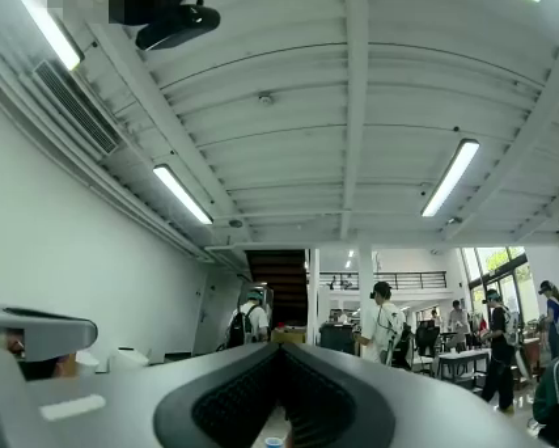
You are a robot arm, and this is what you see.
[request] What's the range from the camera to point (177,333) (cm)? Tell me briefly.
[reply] Point (177,333) sits 351.5 centimeters from the camera.
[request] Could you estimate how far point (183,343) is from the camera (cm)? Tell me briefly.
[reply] Point (183,343) has a depth from the camera of 360.8 centimeters.
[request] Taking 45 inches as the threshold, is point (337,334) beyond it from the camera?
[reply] yes
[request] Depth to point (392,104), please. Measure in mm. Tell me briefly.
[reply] Along the camera's viewing axis, point (392,104) is 1403 millimeters out.
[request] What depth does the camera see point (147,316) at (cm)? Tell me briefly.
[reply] From the viewpoint of this photo, point (147,316) is 291.5 centimeters away.
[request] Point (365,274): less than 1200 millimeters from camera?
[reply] no
